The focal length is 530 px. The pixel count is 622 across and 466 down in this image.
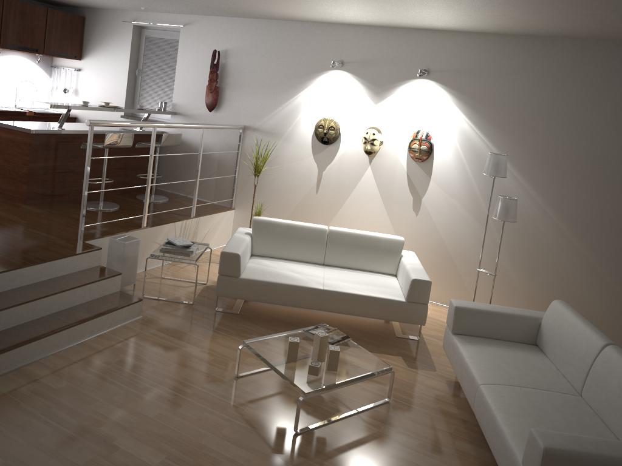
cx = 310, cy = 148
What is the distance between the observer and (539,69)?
504 cm

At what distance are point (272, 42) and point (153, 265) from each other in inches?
113

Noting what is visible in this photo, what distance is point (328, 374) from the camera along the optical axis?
3296 mm

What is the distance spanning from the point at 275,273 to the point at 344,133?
6.51 ft

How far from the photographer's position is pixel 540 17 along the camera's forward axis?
419 cm

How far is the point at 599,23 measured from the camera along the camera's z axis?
4140 mm

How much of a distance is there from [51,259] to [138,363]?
3.62 feet

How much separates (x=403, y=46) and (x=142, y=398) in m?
4.07

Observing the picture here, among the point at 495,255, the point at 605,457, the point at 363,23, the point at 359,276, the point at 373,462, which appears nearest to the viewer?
the point at 605,457

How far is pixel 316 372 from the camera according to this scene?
128 inches

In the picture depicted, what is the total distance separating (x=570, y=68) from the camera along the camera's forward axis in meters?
4.92

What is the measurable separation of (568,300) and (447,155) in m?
1.75

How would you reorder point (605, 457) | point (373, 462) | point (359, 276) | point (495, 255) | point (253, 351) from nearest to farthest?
point (605, 457), point (373, 462), point (253, 351), point (359, 276), point (495, 255)

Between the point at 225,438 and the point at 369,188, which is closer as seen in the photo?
the point at 225,438

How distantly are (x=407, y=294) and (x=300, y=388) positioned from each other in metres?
1.57

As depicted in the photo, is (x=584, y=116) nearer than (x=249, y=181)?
Yes

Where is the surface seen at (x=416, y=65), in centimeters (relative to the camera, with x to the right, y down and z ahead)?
(111, -87, 557)

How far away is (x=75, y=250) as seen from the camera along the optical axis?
432cm

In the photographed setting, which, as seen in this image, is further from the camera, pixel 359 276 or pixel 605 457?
pixel 359 276

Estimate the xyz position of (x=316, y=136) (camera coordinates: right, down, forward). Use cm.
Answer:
(6, -13, 608)

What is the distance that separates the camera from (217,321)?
4.39m

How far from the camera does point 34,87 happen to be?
25.9ft

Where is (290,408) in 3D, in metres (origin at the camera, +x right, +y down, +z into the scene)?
(-0.13, 1.62, 3.31)
